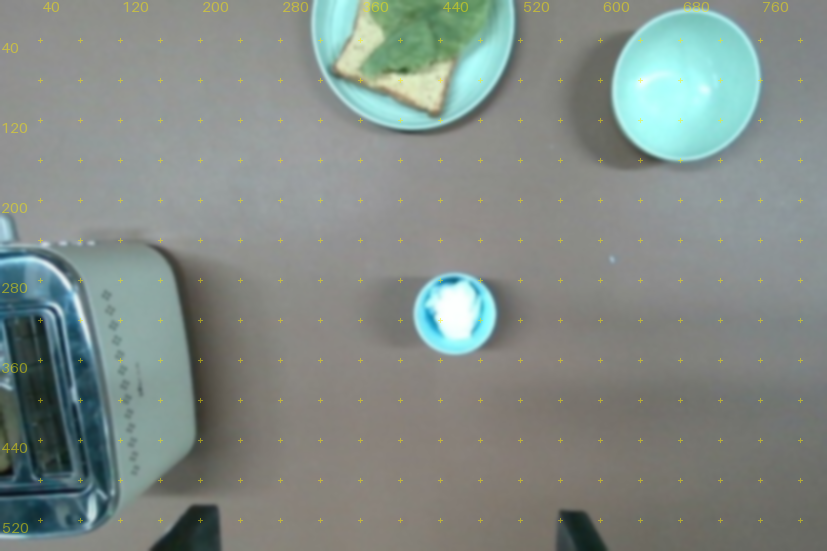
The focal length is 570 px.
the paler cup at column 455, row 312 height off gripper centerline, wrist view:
Up 3.8 cm.
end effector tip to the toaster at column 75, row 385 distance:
41.0 cm.
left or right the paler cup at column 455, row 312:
Right.
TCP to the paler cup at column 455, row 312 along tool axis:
42.8 cm.
